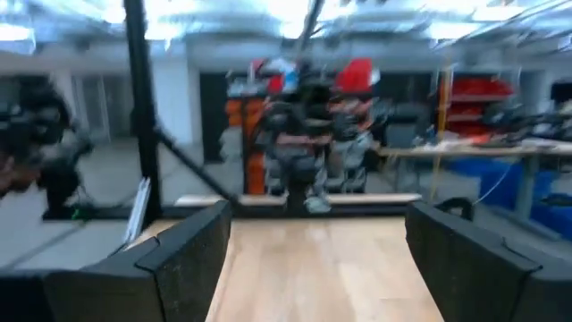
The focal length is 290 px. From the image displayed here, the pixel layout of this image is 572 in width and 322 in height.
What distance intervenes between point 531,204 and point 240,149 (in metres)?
2.734

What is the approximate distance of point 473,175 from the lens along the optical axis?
3.751 meters

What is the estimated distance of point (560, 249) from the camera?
2.222 m

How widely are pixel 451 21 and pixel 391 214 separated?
5.035 meters

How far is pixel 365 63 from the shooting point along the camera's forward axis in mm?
2257

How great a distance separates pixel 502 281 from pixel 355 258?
50.5cm

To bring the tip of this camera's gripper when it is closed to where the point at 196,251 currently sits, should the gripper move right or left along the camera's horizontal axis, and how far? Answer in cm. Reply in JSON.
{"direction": "left", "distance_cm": 3.5}

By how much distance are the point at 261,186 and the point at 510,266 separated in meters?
2.681

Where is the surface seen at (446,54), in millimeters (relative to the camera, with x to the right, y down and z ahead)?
(2600, -1765, 4668)

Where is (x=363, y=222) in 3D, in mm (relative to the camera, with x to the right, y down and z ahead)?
(185, 147, 701)

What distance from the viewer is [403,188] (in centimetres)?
273.0

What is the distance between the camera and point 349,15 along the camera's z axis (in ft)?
14.730

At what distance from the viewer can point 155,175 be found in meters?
0.695

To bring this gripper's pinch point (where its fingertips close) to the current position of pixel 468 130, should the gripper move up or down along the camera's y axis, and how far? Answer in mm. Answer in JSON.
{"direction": "up", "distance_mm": 476}

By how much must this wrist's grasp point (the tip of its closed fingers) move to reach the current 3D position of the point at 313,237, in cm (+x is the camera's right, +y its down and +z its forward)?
(4.5, 14.5, 51.4)

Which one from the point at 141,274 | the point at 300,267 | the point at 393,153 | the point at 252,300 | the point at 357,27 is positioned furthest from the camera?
the point at 357,27

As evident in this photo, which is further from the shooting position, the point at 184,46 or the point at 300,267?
the point at 184,46

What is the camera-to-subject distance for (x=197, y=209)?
747 millimetres

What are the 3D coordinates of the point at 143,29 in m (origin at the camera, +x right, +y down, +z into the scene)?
(-0.323, -0.295, 0.638)

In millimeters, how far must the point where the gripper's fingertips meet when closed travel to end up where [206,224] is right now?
43

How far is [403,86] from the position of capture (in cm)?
476.7

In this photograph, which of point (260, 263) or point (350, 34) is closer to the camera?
point (260, 263)

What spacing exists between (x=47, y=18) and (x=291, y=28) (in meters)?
3.753

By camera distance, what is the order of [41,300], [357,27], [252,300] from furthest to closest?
1. [357,27]
2. [252,300]
3. [41,300]

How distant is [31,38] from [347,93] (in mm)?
5138

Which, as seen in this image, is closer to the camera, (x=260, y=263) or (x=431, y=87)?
(x=260, y=263)

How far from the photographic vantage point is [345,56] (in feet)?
15.282
